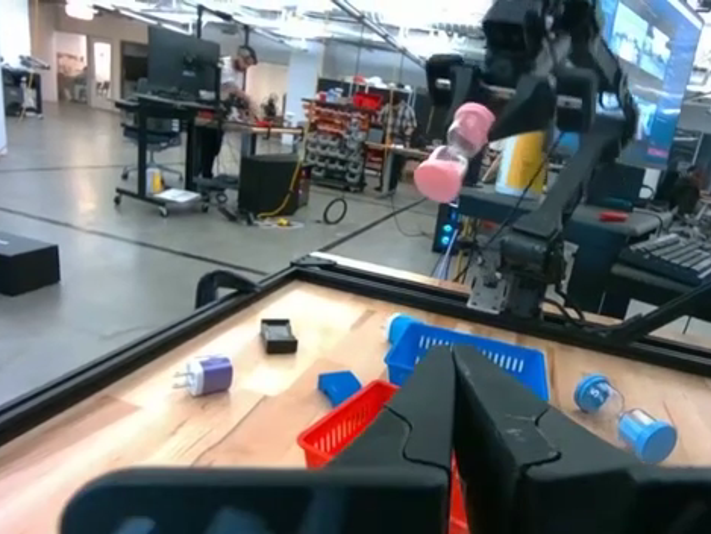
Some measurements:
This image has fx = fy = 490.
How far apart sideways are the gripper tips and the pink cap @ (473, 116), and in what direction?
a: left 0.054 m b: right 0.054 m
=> b
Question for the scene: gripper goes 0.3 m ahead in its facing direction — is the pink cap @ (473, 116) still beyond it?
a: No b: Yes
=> b
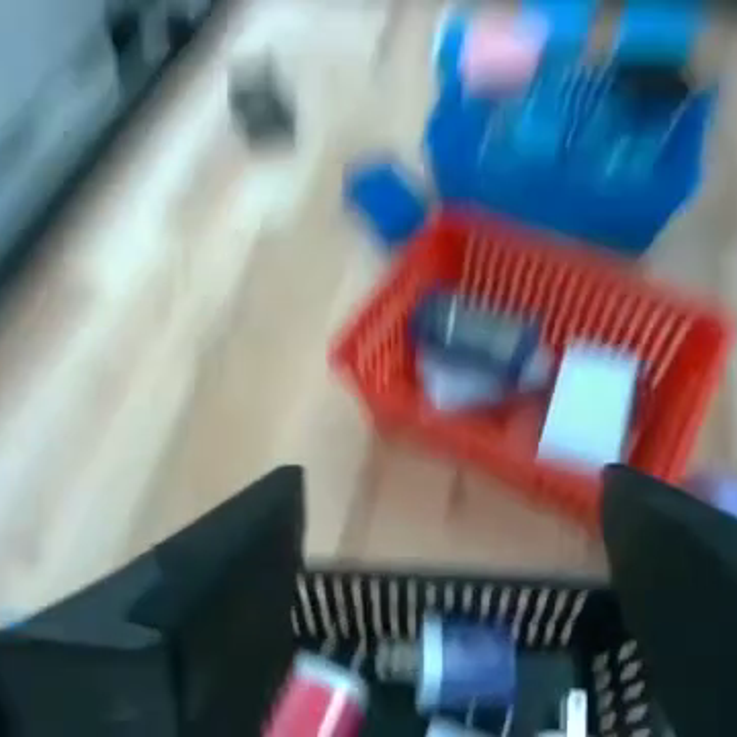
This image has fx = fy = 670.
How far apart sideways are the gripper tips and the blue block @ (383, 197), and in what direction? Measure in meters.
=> Left 0.020 m
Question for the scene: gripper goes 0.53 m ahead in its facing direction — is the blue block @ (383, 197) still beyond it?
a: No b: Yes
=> a
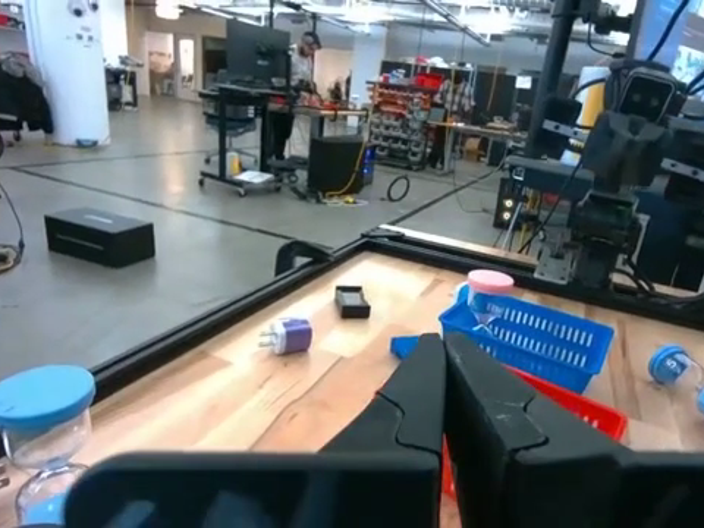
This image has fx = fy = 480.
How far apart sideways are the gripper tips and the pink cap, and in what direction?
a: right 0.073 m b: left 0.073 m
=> a
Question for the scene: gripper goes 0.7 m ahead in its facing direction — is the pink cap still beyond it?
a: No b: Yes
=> a
